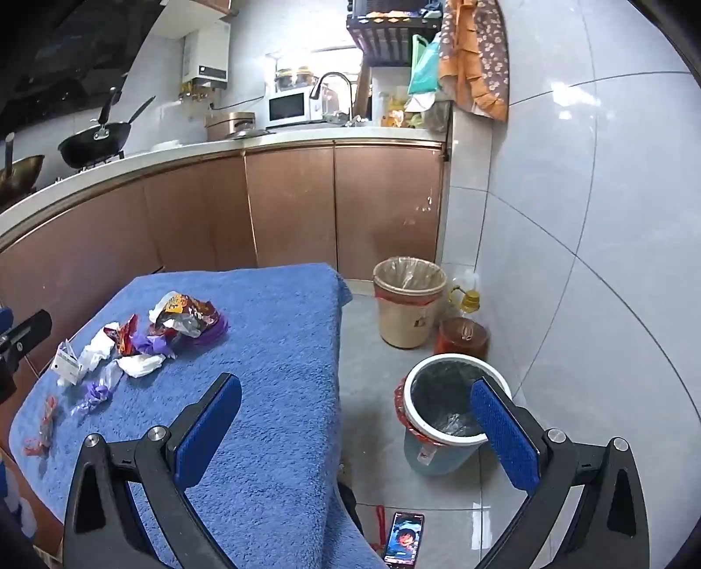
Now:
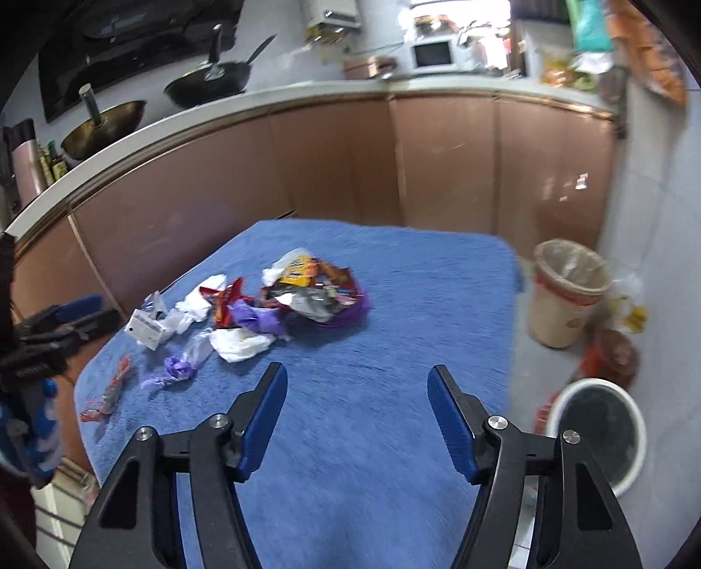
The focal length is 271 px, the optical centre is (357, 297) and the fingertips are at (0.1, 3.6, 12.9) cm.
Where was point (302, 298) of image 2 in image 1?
[180, 322]
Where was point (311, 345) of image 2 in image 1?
[191, 358]
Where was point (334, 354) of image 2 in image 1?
[208, 359]
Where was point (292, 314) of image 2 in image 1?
[174, 338]
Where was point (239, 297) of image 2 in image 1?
[135, 330]
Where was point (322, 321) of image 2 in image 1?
[196, 336]
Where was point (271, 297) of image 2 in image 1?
[158, 327]
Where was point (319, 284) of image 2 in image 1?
[190, 310]
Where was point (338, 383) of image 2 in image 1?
[213, 376]
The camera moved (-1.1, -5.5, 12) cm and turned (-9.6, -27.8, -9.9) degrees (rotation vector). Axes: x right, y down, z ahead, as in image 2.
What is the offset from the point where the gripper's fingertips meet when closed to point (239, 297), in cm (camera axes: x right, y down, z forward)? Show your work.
In image 1: (135, 330)
Lens distortion: too large to triangulate
Depth ≈ 29.3 cm
Right of the camera ≈ -13.6 cm
Down from the camera ≈ 0.0 cm
Offset = (right, down, depth) − fingertips = (-13.6, 0.0, 29.3) − (0.1, 3.6, 12.9) = (-13.7, -3.6, 16.4) cm
Is that point where the fingertips would close? no
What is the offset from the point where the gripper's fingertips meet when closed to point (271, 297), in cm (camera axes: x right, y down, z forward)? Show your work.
In image 1: (158, 327)
Lens distortion: too large to triangulate
Depth ≈ 29.6 cm
Right of the camera ≈ -9.7 cm
Down from the camera ≈ 0.1 cm
Offset = (right, down, depth) − fingertips = (-9.7, 0.1, 29.6) − (0.1, 3.6, 12.9) = (-9.8, -3.5, 16.7) cm
Is that point where the fingertips would close? no
